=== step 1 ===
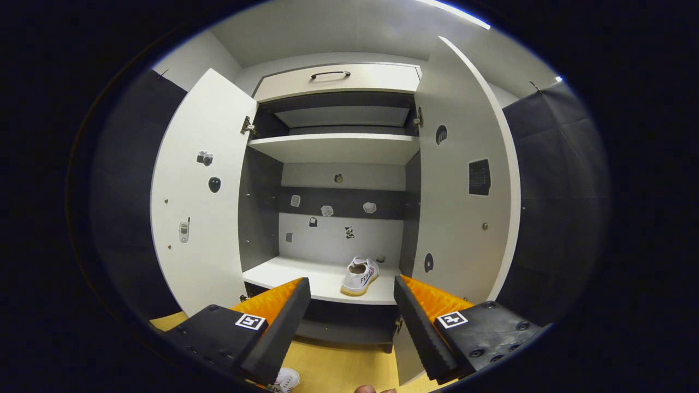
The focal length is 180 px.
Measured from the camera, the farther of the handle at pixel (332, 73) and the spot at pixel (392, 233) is the spot at pixel (392, 233).
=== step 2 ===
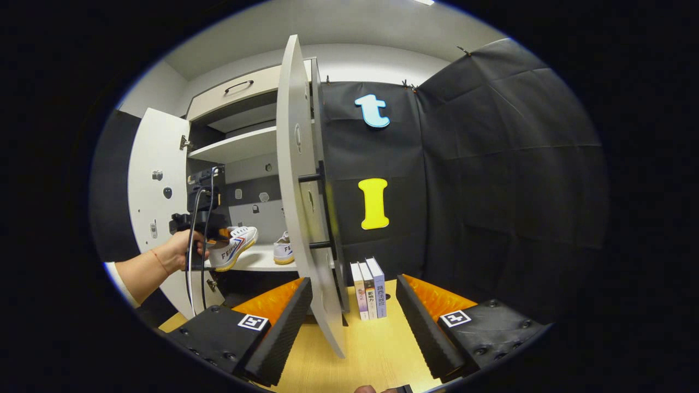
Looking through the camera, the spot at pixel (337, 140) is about 95 cm away.
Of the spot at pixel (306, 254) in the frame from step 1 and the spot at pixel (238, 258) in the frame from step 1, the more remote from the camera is the spot at pixel (306, 254) in the frame from step 1.
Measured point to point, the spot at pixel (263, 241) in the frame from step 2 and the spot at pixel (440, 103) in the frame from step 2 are 127 cm apart.
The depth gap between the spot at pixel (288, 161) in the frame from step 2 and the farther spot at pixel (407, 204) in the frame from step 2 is 86 cm.
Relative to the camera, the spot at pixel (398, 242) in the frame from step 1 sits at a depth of 63 cm.
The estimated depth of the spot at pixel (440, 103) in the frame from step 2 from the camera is 78 cm.
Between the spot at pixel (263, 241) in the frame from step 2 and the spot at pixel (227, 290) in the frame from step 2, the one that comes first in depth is the spot at pixel (227, 290) in the frame from step 2.
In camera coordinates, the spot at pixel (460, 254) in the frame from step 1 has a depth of 18 cm.
